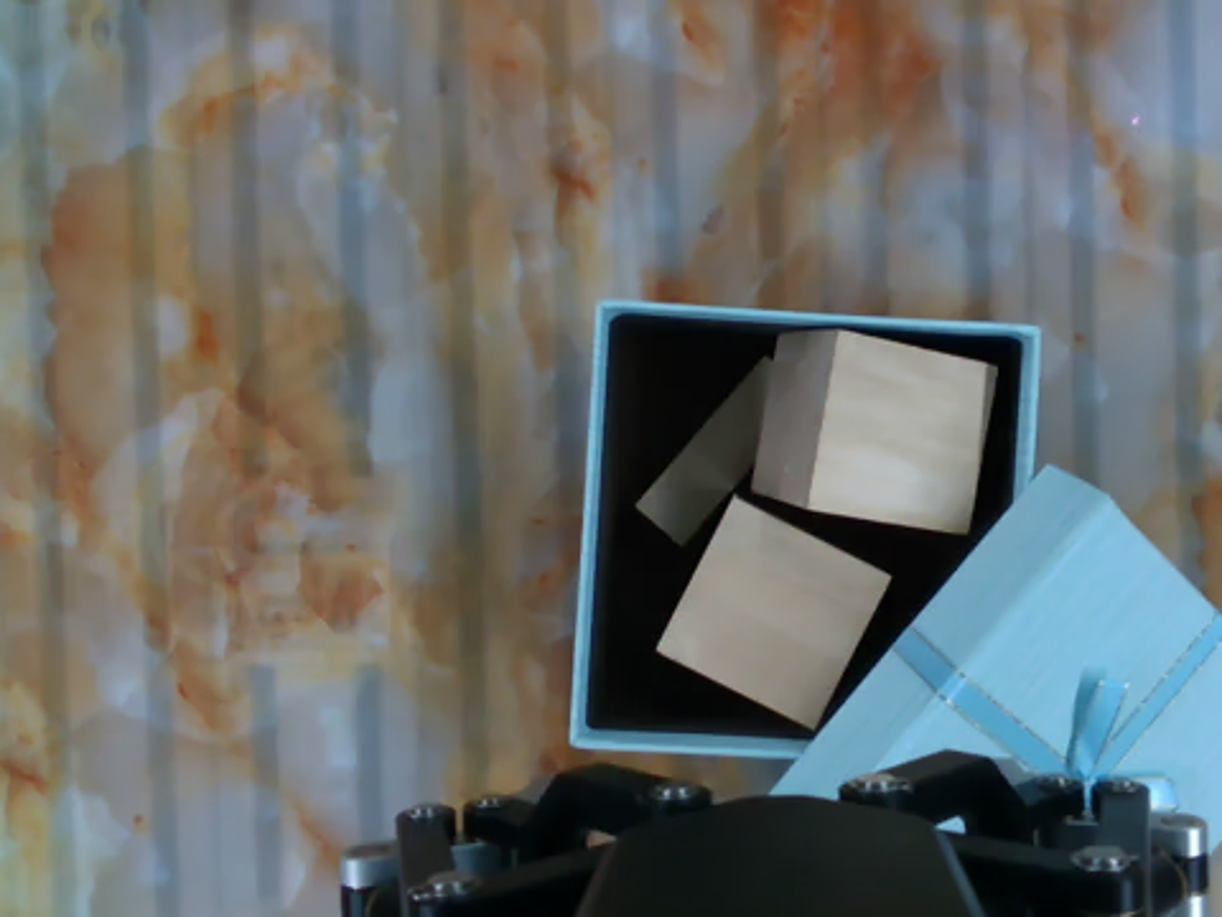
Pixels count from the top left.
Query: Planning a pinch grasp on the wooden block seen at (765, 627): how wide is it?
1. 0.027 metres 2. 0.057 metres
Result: 2
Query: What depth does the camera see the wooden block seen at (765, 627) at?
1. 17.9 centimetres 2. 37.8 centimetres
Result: 2
